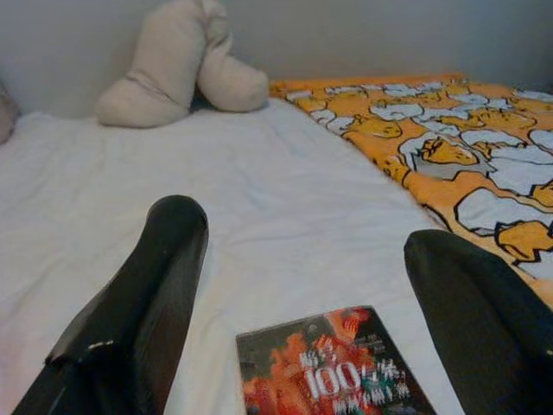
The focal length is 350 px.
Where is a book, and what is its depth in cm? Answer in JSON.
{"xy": [334, 362], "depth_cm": 30.5}
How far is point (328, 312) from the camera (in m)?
0.352
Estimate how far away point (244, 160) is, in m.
0.692
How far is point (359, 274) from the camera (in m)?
0.408
